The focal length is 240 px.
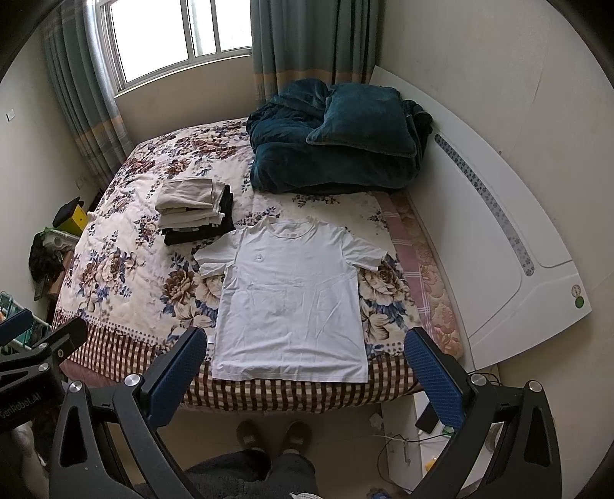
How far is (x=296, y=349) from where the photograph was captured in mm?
633

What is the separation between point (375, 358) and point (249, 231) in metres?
0.622

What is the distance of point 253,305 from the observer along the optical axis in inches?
28.01

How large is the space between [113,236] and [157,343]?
2.126 feet

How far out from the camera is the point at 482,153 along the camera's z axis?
577mm

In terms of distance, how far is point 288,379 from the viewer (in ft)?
1.939

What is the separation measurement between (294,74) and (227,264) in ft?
4.762

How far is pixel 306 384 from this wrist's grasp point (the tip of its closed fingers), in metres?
0.557

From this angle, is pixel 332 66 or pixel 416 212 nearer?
pixel 416 212

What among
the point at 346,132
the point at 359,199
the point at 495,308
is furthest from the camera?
the point at 359,199

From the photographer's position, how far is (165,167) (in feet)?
3.827

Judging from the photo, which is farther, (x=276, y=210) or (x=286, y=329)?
(x=276, y=210)

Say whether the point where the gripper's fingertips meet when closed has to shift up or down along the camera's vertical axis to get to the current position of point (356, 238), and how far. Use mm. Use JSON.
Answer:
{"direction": "up", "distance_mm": 104}

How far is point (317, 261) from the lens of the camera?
807 millimetres

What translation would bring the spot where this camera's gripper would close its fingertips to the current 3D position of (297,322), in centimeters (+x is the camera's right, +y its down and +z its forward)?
(-2.9, 15.8, 55.5)

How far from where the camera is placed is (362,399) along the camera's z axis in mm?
601

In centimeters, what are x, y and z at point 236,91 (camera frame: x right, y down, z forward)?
(-54.7, -128.6, 144.5)

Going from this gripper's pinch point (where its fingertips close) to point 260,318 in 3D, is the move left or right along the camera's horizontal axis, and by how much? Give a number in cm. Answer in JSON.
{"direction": "left", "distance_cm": 14.1}

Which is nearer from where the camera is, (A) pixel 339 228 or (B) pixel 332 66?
(A) pixel 339 228

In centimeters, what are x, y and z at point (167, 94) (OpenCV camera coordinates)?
(-111.8, -130.6, 131.1)

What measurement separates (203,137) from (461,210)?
1.512 metres

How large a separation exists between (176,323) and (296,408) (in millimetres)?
460

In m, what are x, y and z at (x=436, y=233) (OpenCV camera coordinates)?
(0.532, -0.098, 0.865)

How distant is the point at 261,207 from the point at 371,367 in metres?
0.723

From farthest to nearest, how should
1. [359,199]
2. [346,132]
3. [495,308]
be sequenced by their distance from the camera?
[359,199], [346,132], [495,308]

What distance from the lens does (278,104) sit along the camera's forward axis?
1016 mm

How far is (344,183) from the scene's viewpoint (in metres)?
0.902
